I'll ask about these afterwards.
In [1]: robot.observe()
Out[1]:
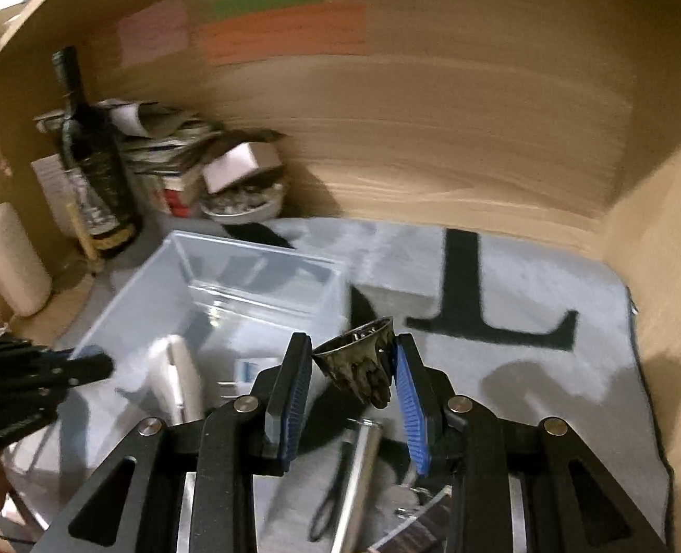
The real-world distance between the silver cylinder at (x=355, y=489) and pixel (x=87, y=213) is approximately 372 millimeters.
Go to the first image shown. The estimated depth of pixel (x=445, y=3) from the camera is 222 millimeters.
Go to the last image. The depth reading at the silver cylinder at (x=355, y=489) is 166 millimeters.
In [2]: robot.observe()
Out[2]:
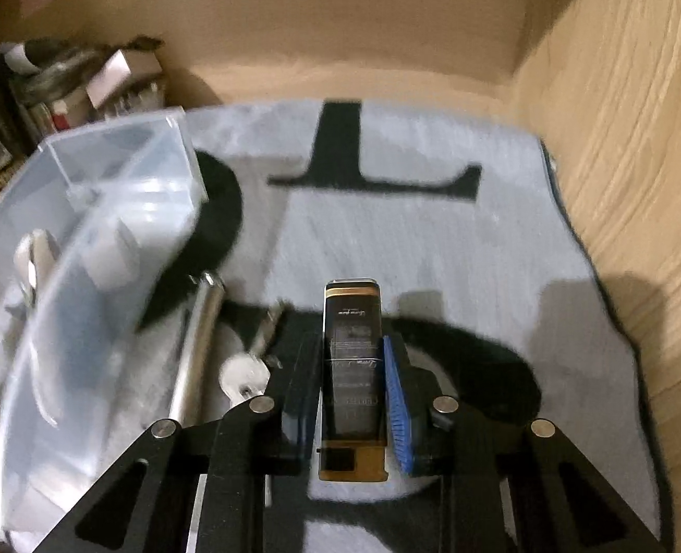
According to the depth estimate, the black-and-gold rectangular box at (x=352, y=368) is 107 millimeters from the camera.
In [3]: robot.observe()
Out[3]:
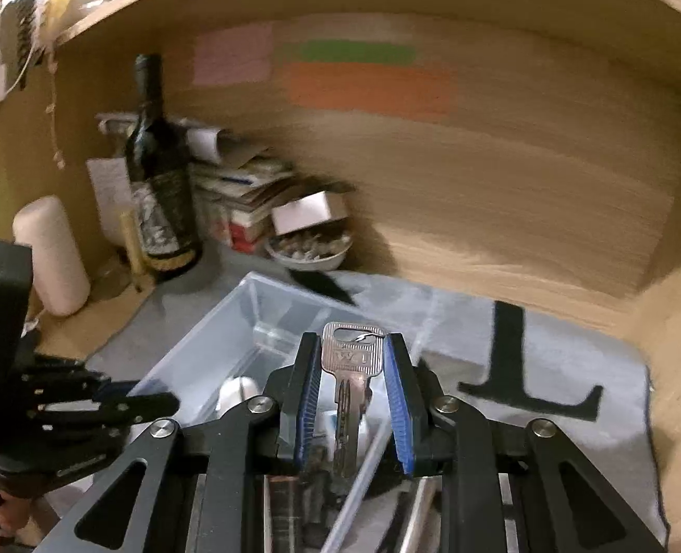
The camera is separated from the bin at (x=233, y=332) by 274 millimeters.
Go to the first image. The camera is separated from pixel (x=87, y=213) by 277 millimeters.
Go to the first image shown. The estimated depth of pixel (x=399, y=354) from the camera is 109 millimeters.
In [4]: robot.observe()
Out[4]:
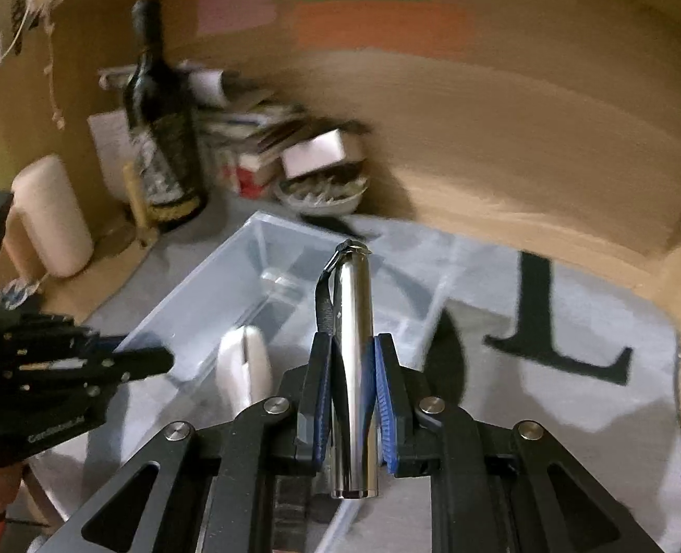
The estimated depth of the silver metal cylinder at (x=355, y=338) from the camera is 112 millimeters.
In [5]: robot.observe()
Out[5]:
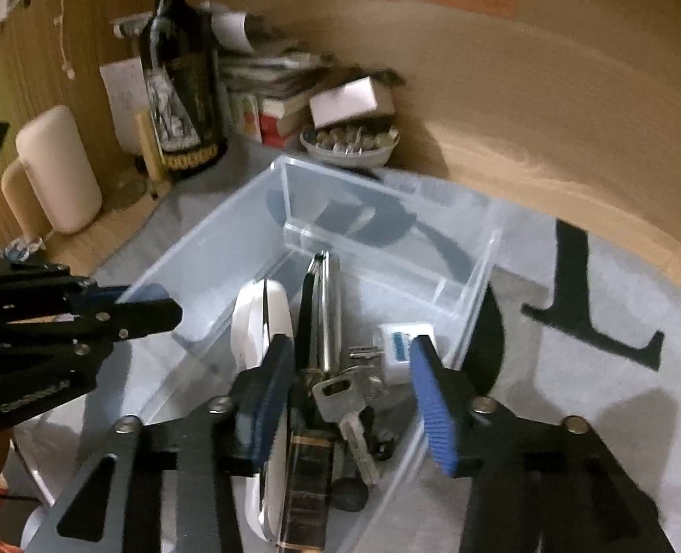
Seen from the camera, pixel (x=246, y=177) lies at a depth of 328 millimeters.
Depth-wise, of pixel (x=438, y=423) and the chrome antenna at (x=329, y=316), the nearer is pixel (x=438, y=423).
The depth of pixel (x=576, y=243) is 267 millimeters.
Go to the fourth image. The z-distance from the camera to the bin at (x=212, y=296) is 230 millimeters.
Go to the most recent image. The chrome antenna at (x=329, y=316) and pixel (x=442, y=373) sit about 117 millimeters from each other.
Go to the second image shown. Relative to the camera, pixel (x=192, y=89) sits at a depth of 330 millimeters.
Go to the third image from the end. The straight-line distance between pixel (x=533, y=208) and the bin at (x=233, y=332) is 356 millimeters.
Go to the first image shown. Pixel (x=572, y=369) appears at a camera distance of 217 millimeters.
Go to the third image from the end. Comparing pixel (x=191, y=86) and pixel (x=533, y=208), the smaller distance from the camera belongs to pixel (x=533, y=208).
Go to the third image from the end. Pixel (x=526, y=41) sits 229 millimeters from the camera.
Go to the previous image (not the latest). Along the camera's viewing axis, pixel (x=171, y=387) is 217 millimeters out.
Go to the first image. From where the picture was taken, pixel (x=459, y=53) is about 257 millimeters away.
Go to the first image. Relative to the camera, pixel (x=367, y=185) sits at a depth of 392 millimeters.
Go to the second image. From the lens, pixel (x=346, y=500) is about 116 millimeters away.
